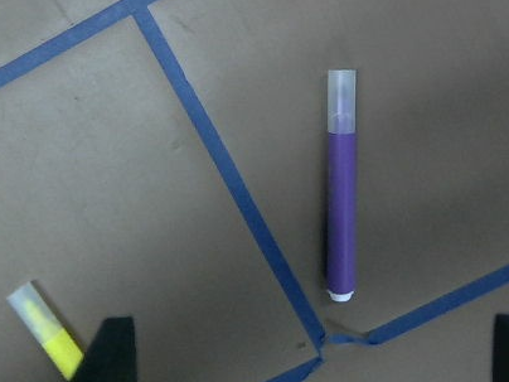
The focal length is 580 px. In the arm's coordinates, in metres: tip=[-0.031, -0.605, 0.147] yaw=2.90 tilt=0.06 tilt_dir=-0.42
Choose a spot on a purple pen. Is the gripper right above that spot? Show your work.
Purple pen: pixel (339, 78)
Where the gripper would land: (311, 193)
Gap right in the image ≈ 0.014 m
Gap up in the image ≈ 0.061 m
Image right, in the arm's axes = (cos(yaw), sin(yaw)) = (cos(2.90), sin(2.90)) = (-0.971, 0.239)
Image up, in the arm's axes = (-sin(yaw), cos(yaw)) = (-0.239, -0.971)
Move = gap right * image right + gap up * image up = 0.014 * (-0.971, 0.239) + 0.061 * (-0.239, -0.971) = (-0.028, -0.056) m
Goal = tip + move = (-0.031, -0.605) + (-0.028, -0.056) = (-0.059, -0.661) m
Distance to move = sqrt((-0.028)^2 + (-0.056)^2) = 0.063 m
Lined up (within 0.02 m)? 0.063 >= 0.02, so no
